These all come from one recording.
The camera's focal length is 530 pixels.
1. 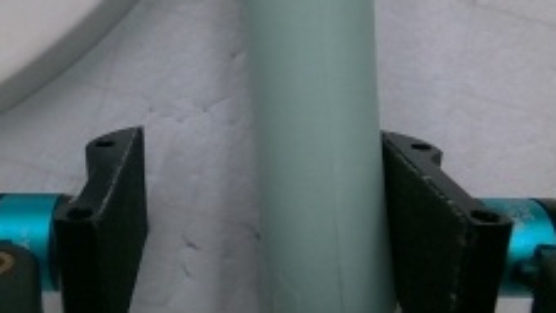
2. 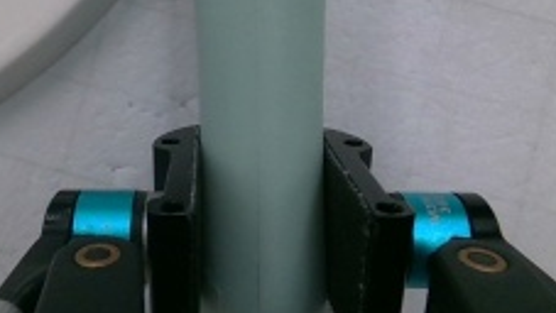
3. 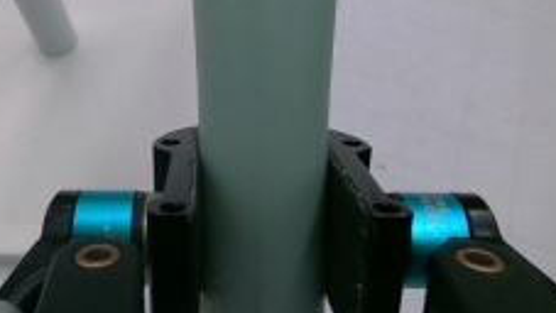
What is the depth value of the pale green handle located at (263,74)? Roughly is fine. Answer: 7 centimetres or so.
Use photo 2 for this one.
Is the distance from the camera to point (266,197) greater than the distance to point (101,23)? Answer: no
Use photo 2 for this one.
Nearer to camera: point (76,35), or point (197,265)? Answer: Point (197,265) sits closer.
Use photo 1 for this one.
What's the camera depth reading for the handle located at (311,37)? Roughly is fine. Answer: Around 9 centimetres.
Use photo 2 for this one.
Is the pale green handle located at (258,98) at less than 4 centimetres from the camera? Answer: no
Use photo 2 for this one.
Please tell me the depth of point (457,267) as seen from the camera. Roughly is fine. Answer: That's 7 centimetres.
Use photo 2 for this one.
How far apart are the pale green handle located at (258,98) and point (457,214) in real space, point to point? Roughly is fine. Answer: Roughly 3 centimetres.
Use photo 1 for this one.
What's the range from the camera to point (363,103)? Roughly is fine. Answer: Depth: 9 centimetres.
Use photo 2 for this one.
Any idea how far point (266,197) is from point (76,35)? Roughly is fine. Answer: The distance is about 6 centimetres.
